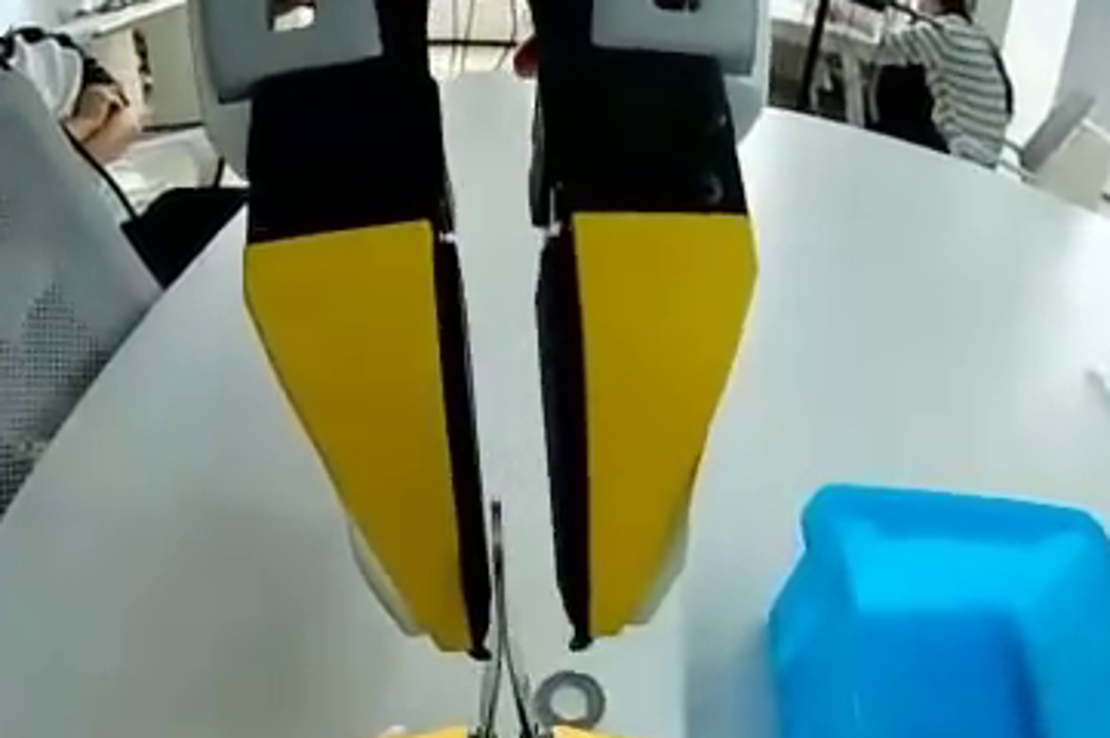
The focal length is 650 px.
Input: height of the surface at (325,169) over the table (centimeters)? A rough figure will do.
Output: Measured up from the table, the surface at (325,169) is at 14 cm.
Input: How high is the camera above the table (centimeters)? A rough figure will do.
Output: The camera is 17 cm above the table.
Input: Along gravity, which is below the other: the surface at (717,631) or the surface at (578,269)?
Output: The one that's lower is the surface at (717,631).
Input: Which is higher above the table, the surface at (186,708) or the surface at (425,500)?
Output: The one that's higher is the surface at (425,500).
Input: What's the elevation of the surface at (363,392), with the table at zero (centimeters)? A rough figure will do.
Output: Measured up from the table, the surface at (363,392) is at 13 cm.
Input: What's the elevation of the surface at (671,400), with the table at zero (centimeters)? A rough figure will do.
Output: The surface at (671,400) is 13 cm above the table.
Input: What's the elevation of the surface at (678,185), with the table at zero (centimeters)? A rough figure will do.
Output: The surface at (678,185) is 14 cm above the table.
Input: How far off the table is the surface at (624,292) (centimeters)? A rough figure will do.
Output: Relative to the table, the height of the surface at (624,292) is 13 cm.
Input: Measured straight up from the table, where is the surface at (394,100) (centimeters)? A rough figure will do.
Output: Relative to the table, the height of the surface at (394,100) is 15 cm.
